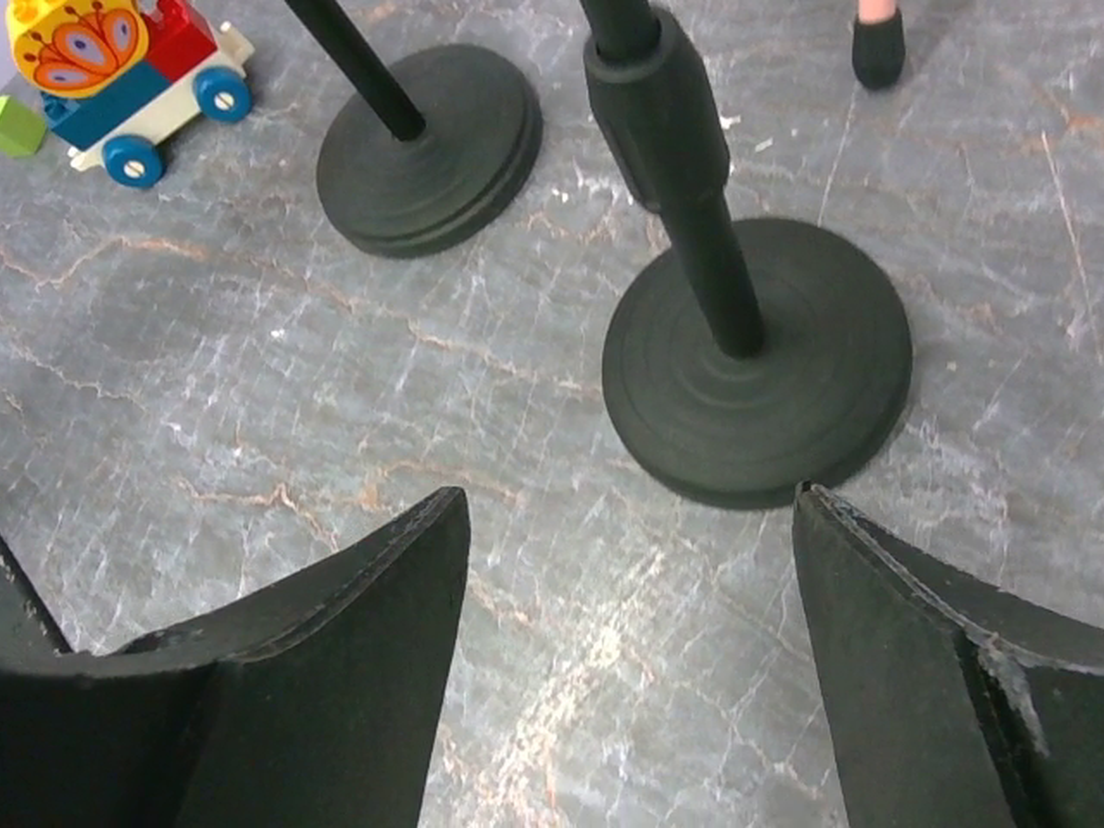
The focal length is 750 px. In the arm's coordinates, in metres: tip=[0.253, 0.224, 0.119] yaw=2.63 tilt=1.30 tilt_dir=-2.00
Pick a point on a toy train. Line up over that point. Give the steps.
Toy train: pixel (131, 68)
Where the gripper would land: (729, 589)
Offset right in the picture: about -0.290 m
Offset up in the picture: about 0.273 m
Picture right, in the arm's axes = (cos(yaw), sin(yaw)) = (cos(2.63), sin(2.63)) = (-0.872, 0.490)
Picture up, in the arm's axes = (-sin(yaw), cos(yaw)) = (-0.490, -0.872)
Move = offset right * picture right + offset up * picture up = -0.290 * (-0.872, 0.490) + 0.273 * (-0.490, -0.872) = (0.119, -0.380) m
New position = tip + move = (0.253, 0.224) + (0.119, -0.380) = (0.372, -0.156) m
Distance to move = sqrt(0.119^2 + (-0.380)^2) = 0.398 m
Lined up before the move (within 0.02 m)? 0.398 >= 0.02, so no
